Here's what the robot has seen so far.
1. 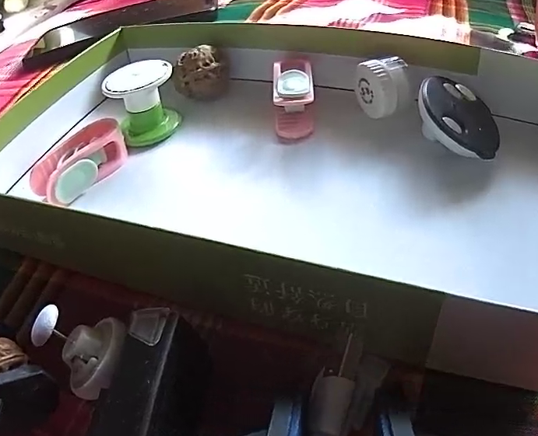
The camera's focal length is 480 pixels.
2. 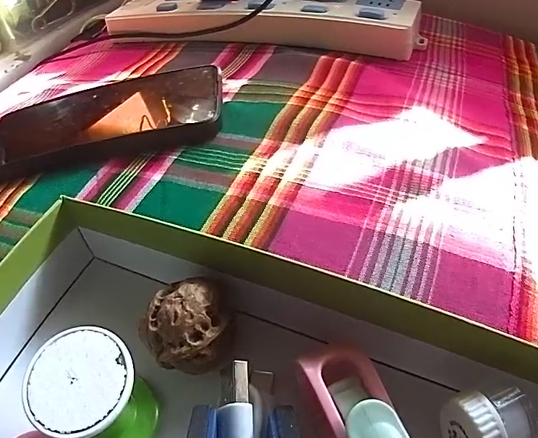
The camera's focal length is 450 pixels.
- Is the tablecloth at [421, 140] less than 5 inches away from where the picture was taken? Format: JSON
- {"answer": false}
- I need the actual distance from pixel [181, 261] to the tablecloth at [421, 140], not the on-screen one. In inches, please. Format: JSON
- {"answer_in": 5.4}
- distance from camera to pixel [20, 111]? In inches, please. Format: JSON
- {"answer_in": 10.6}
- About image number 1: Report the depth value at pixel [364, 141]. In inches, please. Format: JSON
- {"answer_in": 8.0}
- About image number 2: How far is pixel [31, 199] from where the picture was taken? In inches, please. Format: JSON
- {"answer_in": 8.3}
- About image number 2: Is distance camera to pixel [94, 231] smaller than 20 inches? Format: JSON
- {"answer": true}
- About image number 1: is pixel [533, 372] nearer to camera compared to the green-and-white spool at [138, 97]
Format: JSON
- {"answer": true}
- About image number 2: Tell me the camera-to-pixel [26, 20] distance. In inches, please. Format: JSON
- {"answer_in": 16.1}
